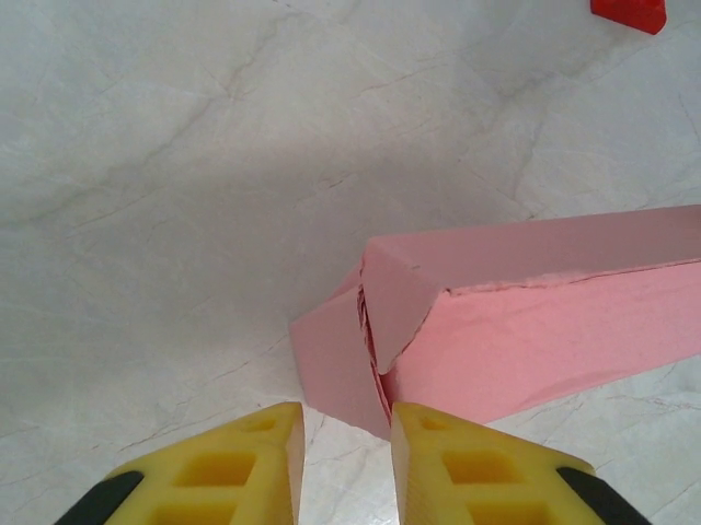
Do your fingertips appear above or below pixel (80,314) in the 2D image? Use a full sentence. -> In the 2D image, the fingertips are below pixel (80,314).
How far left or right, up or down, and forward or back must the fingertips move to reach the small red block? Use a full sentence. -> That's 23.1 centimeters to the right, 10.0 centimeters up and 30.6 centimeters forward.
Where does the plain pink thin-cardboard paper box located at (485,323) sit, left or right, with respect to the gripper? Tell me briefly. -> Confirmed: right.
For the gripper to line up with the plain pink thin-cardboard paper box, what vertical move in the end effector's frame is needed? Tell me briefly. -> The plain pink thin-cardboard paper box is 1.5 centimeters up.
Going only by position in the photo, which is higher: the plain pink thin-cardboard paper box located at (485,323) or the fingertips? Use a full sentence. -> In the photo, the plain pink thin-cardboard paper box located at (485,323) appears higher than the fingertips.
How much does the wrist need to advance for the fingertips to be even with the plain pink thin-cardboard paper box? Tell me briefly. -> 1.8 centimeters or so.
